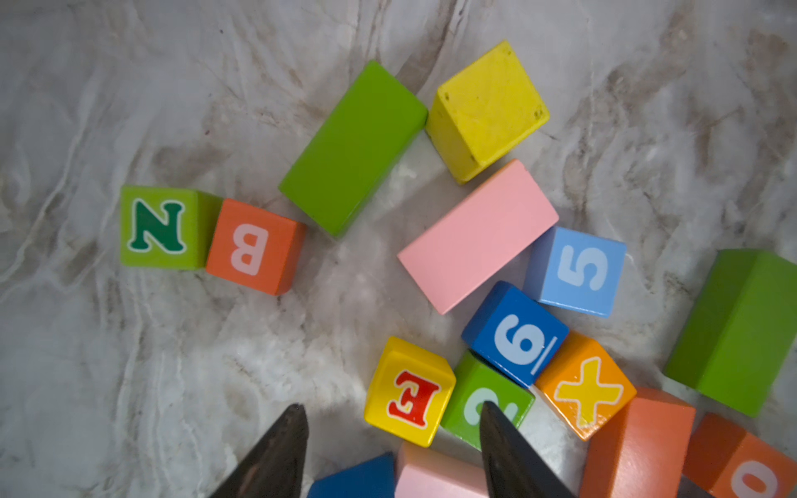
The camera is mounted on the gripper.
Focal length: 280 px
Across, is the block located at (504, 215) bigger than 1 centimetre?
yes
Please tell me how long the block located at (504, 215) is. Measure in cm.
5.8
What's the as-the-crow-flies distance from the cube located at (577, 262) to the block located at (504, 215)? Measure in cm.
3.3
